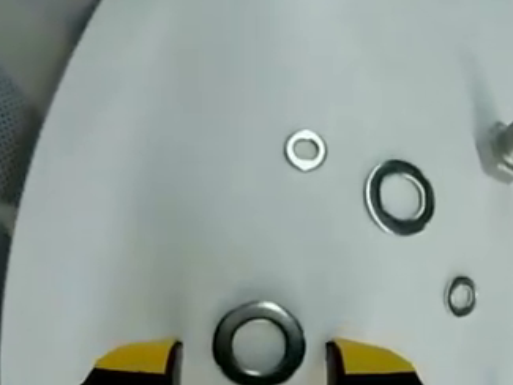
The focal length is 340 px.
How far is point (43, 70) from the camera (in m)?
0.170
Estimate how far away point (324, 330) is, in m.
0.120
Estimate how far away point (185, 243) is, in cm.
13.3
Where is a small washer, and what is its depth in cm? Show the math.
Position in the image: (307, 166)
Opposite edges: (291, 136), (320, 165)
Size in pixels = √((320 − 291)² + (165 − 136)²) = 41 px
Real size ≈ 1.8 cm
Depth = focal length × real size ÷ size in pixels = 340 × 1.8 ÷ 41 = 14.9 cm
